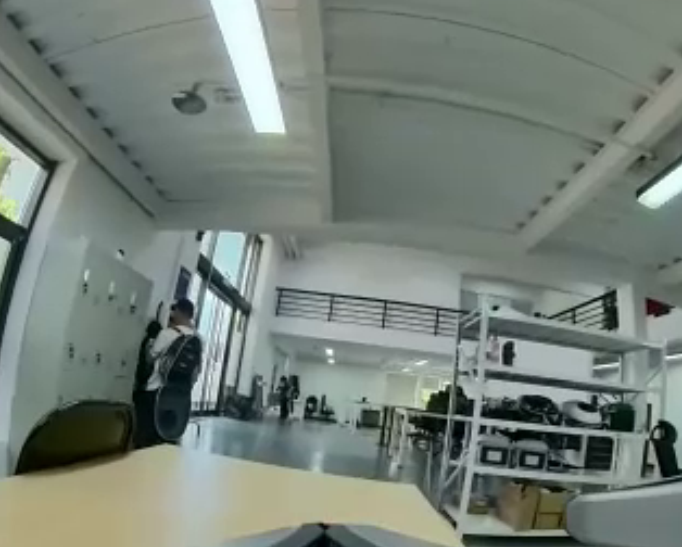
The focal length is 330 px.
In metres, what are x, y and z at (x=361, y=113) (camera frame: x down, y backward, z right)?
(-1.066, -2.201, 0.140)

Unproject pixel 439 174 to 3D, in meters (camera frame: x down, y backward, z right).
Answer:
(-0.804, -2.646, 0.777)

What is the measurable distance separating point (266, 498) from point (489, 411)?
205.8cm

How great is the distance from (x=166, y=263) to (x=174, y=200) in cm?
73.5

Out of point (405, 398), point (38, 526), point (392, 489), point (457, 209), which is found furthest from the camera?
point (405, 398)

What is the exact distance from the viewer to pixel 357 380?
475.0 centimetres

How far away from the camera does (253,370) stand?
463.6cm

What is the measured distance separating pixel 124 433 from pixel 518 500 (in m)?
2.567

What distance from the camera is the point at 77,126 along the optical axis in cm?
204.7

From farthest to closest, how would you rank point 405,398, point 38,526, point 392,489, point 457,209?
1. point 405,398
2. point 457,209
3. point 392,489
4. point 38,526

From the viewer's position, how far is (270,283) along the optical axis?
5.121 m

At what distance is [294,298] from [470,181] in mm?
3094

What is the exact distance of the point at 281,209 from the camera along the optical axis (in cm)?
319.6

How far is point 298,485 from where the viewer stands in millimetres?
858

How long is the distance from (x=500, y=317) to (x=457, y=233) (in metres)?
1.078

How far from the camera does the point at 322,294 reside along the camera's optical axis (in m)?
4.946

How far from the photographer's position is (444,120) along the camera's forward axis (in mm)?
2143

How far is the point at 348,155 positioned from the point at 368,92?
609 millimetres

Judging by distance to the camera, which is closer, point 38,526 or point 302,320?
point 38,526

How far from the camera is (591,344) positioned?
2.624 meters

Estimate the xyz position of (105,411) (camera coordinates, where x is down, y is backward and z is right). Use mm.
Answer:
(354, -739, -673)

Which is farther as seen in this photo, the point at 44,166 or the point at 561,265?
the point at 561,265

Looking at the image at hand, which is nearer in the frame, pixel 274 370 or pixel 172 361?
pixel 172 361
